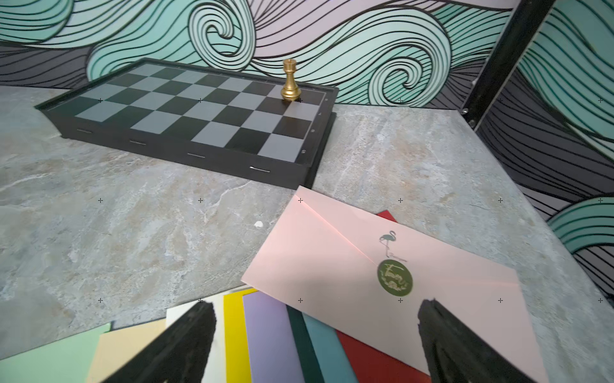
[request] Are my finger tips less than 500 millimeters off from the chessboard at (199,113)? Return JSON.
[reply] {"estimate": true}
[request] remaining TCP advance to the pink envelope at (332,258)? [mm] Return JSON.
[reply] {"estimate_mm": 80}
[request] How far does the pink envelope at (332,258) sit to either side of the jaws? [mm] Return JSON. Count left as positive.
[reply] {"left_mm": -16}
